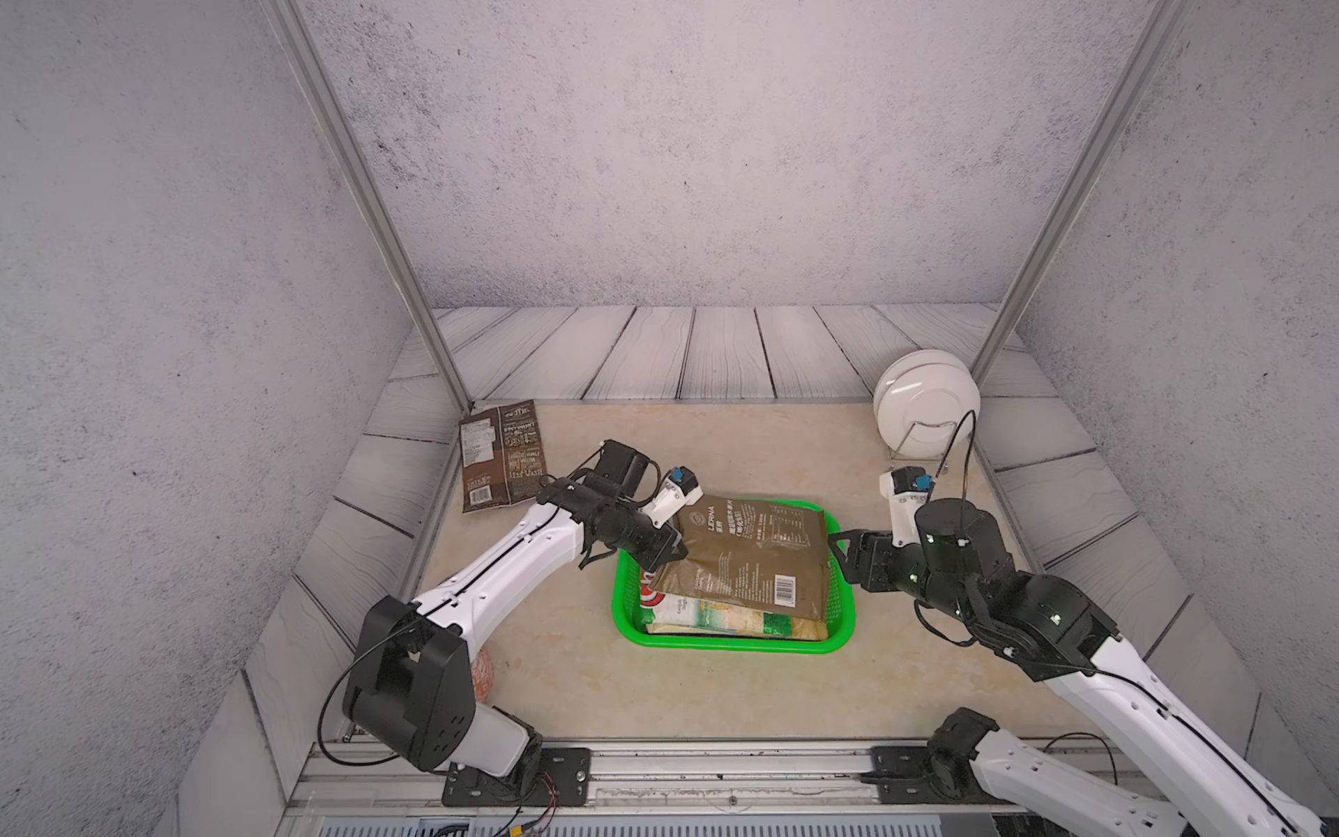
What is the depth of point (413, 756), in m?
0.422
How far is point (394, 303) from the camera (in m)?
1.007
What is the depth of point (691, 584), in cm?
81.1
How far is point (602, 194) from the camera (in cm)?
91.2
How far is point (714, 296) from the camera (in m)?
1.059
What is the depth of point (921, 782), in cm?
73.5
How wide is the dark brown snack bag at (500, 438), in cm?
16.8
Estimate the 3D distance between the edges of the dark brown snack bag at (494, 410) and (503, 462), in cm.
15.6
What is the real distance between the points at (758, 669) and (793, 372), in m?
0.651
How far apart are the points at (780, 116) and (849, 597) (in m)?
0.760
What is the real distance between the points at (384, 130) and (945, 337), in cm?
111.5
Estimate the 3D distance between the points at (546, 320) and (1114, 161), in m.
1.022
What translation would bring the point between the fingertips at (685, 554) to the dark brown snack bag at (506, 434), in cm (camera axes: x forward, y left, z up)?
34.0, 39.2, 19.0
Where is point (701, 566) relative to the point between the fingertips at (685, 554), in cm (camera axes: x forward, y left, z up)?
-0.4, -2.6, -1.7
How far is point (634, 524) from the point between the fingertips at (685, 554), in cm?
14.4
